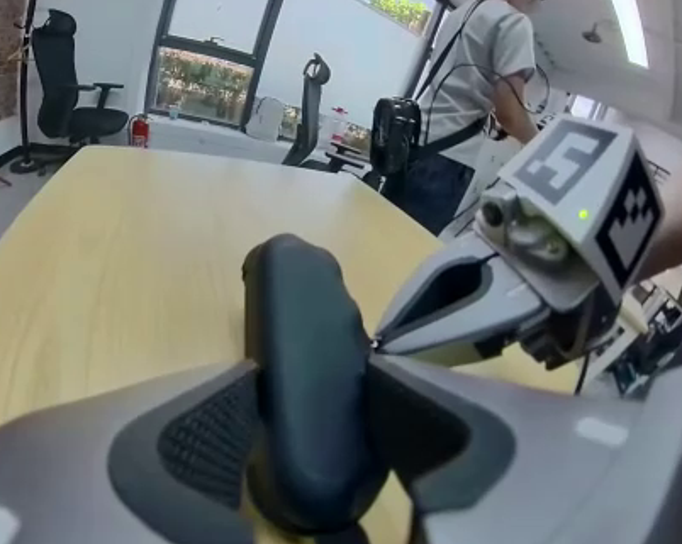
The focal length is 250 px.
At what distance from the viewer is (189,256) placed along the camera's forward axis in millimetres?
201

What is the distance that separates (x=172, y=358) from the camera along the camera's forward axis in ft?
0.438

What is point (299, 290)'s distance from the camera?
4.47 inches

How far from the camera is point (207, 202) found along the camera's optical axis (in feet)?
0.917

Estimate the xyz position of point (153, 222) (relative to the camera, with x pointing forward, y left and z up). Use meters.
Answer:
(0.211, 0.188, 0.045)

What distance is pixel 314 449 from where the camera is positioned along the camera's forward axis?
0.267 ft

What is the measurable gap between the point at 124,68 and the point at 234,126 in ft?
3.657

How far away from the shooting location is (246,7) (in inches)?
52.94

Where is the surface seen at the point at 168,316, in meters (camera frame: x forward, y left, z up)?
(0.153, 0.117, -0.034)

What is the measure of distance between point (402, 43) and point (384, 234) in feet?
9.628

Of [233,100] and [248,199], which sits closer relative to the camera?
[248,199]

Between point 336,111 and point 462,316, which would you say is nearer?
point 462,316

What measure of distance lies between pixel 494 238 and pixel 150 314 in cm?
23.8

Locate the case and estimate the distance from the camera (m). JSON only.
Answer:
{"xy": [299, 360], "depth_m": 0.100}

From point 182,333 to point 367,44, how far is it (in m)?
2.942

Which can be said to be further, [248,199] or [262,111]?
[262,111]

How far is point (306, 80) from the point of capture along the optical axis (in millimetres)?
1189

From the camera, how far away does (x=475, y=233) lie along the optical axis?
182 mm
